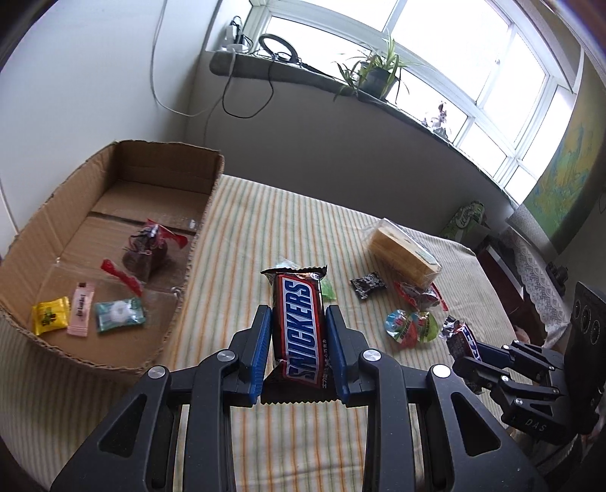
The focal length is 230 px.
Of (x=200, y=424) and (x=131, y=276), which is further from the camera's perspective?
(x=131, y=276)

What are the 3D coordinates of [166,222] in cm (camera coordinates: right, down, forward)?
(-14.8, -3.2, 23.1)

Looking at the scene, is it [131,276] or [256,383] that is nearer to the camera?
[256,383]

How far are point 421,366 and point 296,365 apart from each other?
0.198m

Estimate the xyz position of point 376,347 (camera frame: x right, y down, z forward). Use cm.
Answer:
(8.1, 10.0, 21.8)

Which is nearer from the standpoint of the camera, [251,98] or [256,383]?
[256,383]

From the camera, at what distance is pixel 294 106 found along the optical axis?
58.7 cm

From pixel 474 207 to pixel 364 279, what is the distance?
884mm

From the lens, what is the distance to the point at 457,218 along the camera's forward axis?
33.82 inches

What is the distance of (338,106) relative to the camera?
0.589m

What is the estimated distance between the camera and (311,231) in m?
0.313

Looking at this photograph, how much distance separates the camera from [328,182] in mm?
765

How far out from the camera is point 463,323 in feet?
0.504

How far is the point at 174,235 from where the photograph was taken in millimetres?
201

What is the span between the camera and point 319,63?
1035 mm

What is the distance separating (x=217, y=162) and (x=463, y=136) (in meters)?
1.879

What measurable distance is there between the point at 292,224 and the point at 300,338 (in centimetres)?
22.0
